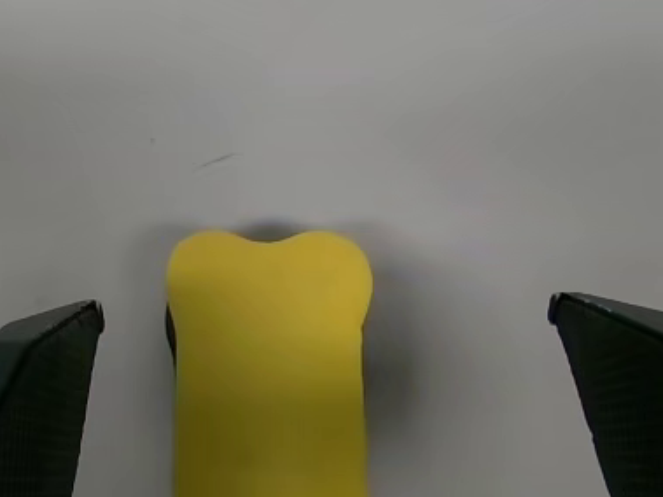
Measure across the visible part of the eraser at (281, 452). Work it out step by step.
Physical size ~ 3.2 cm
Endpoints: (174, 452), (366, 452)
Size in the image = 366 - 174 = 192 px
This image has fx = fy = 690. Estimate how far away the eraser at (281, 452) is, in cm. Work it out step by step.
Distance from the camera = focal length * physical size / size in the image = 690 * 3.2 / 192 = 11.5 cm
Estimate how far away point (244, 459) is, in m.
0.112
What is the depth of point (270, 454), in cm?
11.2
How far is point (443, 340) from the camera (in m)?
0.135
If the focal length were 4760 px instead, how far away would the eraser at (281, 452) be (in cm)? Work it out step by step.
Distance from the camera = focal length * physical size / size in the image = 4760 * 3.2 / 192 = 79.3 cm
